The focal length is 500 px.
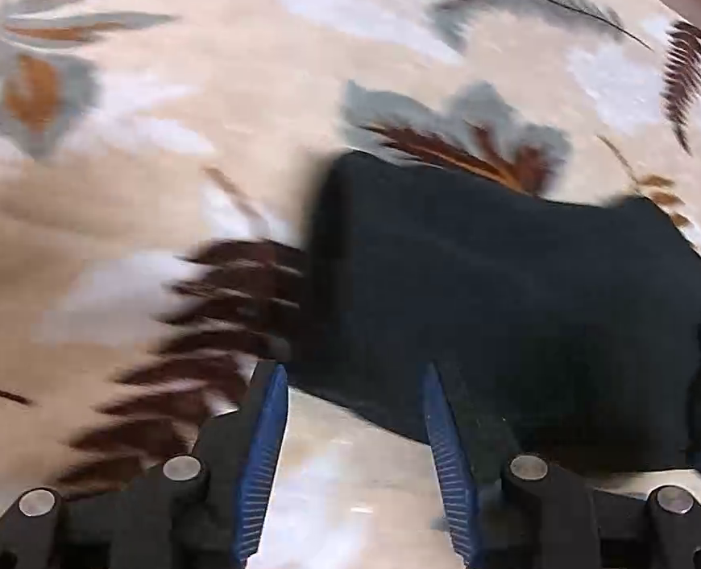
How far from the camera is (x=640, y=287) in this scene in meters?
0.253

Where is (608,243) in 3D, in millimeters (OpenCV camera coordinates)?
(144, -21, 249)

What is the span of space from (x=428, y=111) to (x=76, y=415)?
0.228 metres

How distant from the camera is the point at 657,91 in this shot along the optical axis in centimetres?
34.9

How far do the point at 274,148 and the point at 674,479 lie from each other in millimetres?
310

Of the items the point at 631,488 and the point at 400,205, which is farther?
the point at 631,488

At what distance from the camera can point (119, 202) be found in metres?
0.189

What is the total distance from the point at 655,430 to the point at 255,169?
0.262m

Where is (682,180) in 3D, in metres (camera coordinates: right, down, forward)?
(0.265, -0.078, 0.325)

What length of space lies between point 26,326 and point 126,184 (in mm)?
73

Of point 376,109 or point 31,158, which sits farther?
point 376,109

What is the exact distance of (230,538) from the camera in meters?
0.069

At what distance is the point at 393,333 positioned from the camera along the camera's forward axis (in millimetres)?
198

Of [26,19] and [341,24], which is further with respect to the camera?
[341,24]

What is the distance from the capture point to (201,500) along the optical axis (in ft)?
0.246

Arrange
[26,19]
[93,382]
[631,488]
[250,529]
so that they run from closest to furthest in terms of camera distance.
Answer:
1. [250,529]
2. [93,382]
3. [26,19]
4. [631,488]

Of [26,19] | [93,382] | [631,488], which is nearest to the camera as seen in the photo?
[93,382]

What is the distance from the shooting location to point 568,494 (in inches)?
2.78

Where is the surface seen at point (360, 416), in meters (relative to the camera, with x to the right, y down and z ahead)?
(0.004, 0.055, 0.203)

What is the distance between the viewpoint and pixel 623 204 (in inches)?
11.12

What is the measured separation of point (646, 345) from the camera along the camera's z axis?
0.245 meters

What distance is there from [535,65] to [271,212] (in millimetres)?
219

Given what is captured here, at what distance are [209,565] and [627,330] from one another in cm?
24.7
